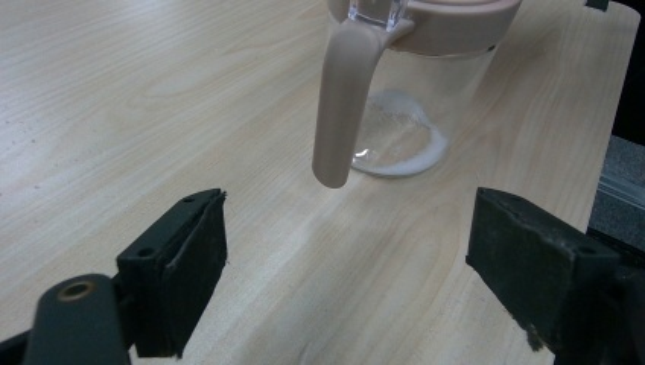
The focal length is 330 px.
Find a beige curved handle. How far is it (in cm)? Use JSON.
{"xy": [359, 41], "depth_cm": 10.6}
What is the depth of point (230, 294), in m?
0.139
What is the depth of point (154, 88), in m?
0.222
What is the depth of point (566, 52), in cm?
29.3
